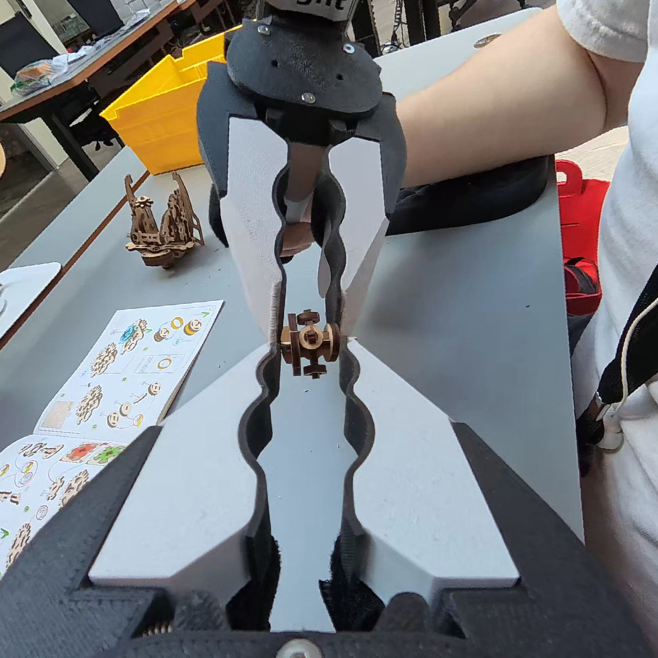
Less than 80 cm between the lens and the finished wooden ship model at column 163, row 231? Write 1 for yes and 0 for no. 1
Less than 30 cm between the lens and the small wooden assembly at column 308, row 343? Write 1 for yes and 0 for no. 1
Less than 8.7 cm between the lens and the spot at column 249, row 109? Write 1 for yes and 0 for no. 0
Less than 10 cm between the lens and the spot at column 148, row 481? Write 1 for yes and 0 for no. 1
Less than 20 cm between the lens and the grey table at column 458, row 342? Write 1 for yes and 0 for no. 0
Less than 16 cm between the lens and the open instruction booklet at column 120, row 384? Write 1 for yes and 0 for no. 0
